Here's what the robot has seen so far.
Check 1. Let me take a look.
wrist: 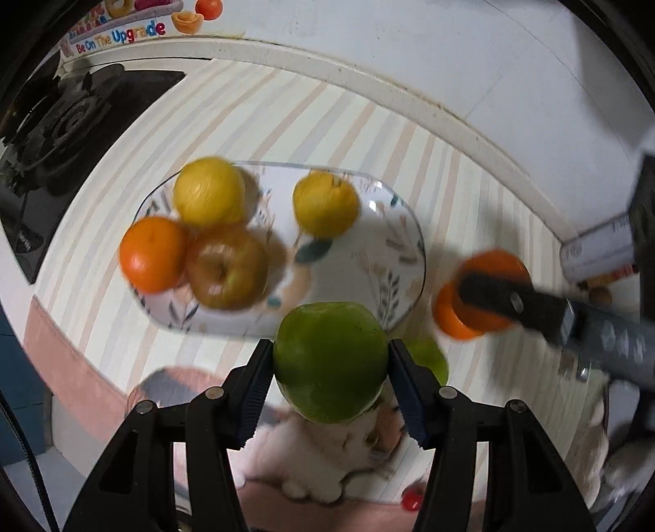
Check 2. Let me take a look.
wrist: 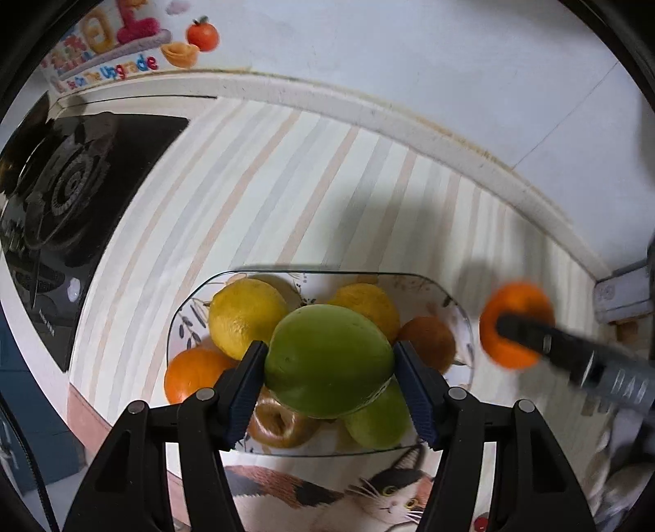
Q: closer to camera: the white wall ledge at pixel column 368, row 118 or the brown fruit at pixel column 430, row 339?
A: brown fruit
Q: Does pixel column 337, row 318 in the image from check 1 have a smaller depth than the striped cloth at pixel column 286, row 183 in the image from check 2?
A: yes
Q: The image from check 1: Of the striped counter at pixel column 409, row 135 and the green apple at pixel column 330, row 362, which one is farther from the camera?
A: striped counter
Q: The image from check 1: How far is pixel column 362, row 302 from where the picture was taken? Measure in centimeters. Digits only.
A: 22.4
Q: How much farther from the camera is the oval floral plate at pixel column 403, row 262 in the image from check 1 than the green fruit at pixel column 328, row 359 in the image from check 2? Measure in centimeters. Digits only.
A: 13.4
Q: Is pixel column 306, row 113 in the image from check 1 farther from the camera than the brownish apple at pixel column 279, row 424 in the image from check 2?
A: yes
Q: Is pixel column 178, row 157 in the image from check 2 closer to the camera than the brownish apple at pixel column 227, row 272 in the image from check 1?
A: no
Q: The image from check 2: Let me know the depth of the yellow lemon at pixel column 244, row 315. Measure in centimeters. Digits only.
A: 15.8
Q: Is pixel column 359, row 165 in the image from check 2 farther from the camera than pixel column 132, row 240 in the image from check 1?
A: yes
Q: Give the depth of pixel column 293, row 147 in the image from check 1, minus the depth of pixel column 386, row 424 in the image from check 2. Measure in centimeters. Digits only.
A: 10.3
